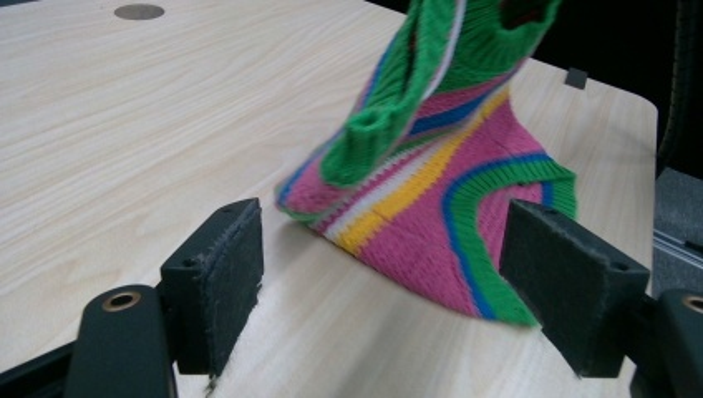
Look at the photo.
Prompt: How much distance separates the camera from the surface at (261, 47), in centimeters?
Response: Roughly 36.3 centimeters.

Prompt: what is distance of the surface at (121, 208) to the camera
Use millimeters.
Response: Roughly 204 millimeters.

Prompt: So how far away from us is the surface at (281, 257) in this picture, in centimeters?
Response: Roughly 19.4 centimeters.

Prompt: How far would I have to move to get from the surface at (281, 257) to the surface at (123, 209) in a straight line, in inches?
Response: Roughly 3.8 inches.

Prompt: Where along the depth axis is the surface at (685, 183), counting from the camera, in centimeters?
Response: Roughly 132.6 centimeters.

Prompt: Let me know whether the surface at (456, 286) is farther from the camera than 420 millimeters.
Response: No.

